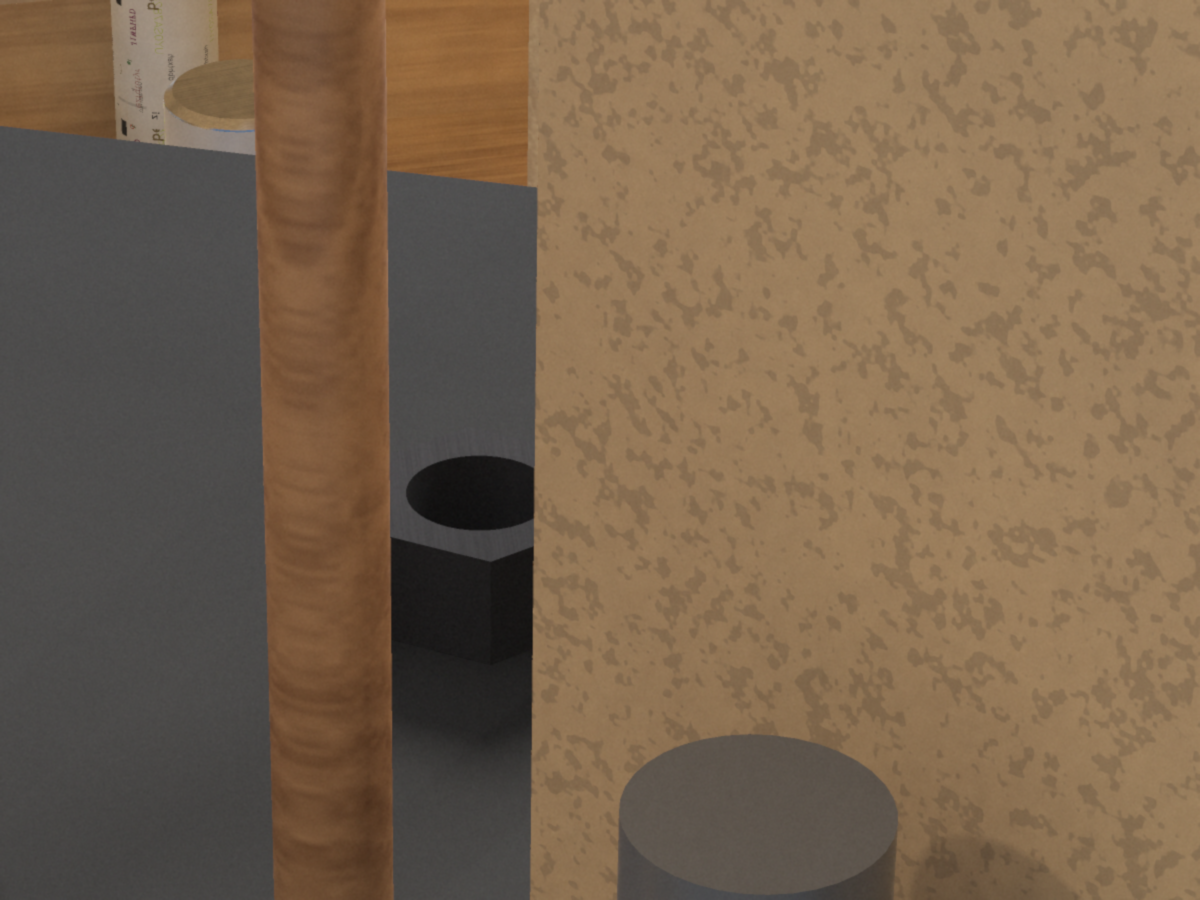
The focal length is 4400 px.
What's the camera depth reading for the spot at (175, 257)?
Options: 0.361 meters | 0.855 meters | 0.556 meters
Answer: 0.855 meters
Depth estimate for the nut near (463, 545), please.
Options: 1.033 meters | 0.725 meters
Answer: 0.725 meters
How far apart, point to point, are the nut near (463, 545) and the spot at (725, 100)?
Options: 0.242 meters | 0.130 meters
Answer: 0.242 meters
In three-dimensional space, how far apart are the spot at (445, 613) and the spot at (175, 257)?
Options: 0.245 meters | 0.636 meters | 0.395 meters | 0.152 meters
Answer: 0.152 meters
So how far away from us is the spot at (1074, 182) in this picture?
Options: 0.465 meters | 0.242 meters | 0.125 meters
Answer: 0.465 meters
Find the distance between the spot at (547, 164) and the camera.
Options: 1.883 meters | 0.514 meters | 0.269 meters | 0.984 meters
Answer: 0.514 meters
